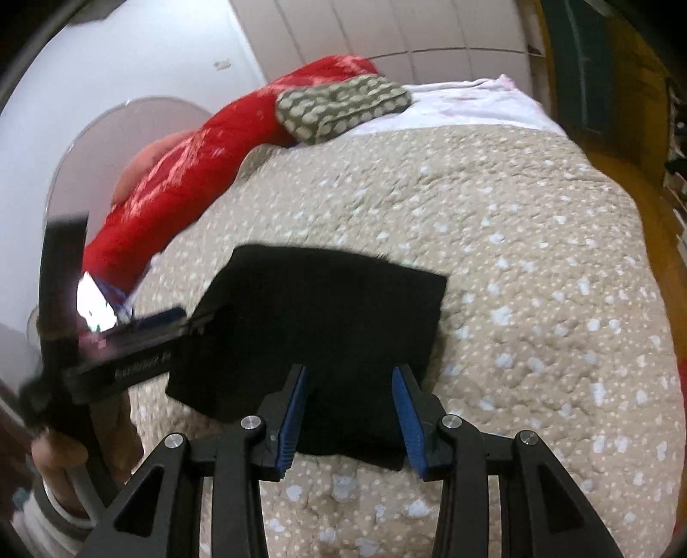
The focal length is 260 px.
- Compute the depth of pixel column 543, row 166 in camera coordinates. Tell me briefly.
- Close to 27.4 cm.
- Quick one: depth of pixel column 433, row 321? Tell me briefly.
- I'd estimate 14.9 cm.
- Need to know if pixel column 237, row 140 is further from the camera than pixel column 342, row 172. True or false?
- true
- What's the depth to pixel column 303, row 383? Tell me briefly.
- It's roughly 10.8 cm from the lens.
- please estimate depth for pixel column 327, row 211
Tell me briefly.
- I'd say 34.9 cm.
- What's the range from the camera to pixel column 302, row 381? Tell me briefly.
- 10.9 cm.
